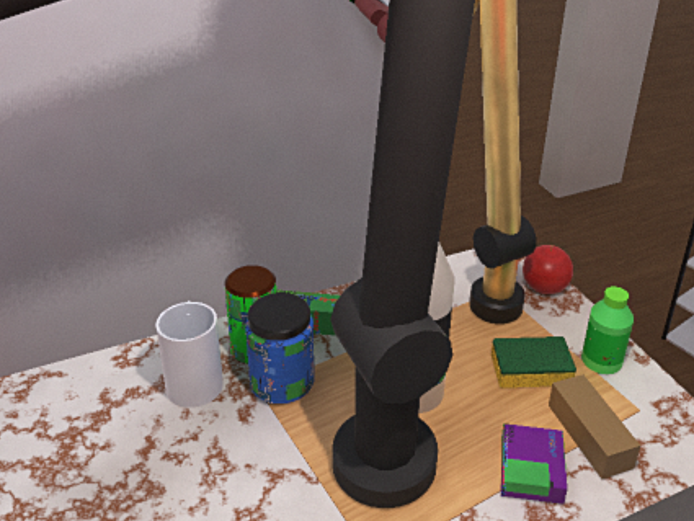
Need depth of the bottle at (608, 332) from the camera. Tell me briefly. Roughly 1036 millimeters.
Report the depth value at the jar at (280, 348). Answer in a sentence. It's 977 millimeters away.
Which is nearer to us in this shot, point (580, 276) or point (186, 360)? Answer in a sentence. Point (186, 360) is closer to the camera.
